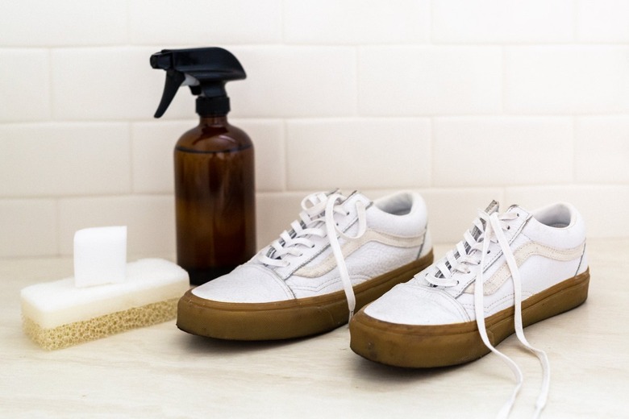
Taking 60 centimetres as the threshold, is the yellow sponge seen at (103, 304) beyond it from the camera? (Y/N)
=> Y.
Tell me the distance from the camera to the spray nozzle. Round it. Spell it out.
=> Ninety-seven centimetres.
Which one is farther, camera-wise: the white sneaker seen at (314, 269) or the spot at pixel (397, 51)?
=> The spot at pixel (397, 51).
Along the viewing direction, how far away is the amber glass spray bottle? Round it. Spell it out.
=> Ninety-nine centimetres.
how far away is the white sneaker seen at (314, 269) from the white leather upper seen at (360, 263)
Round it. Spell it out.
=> Four centimetres.
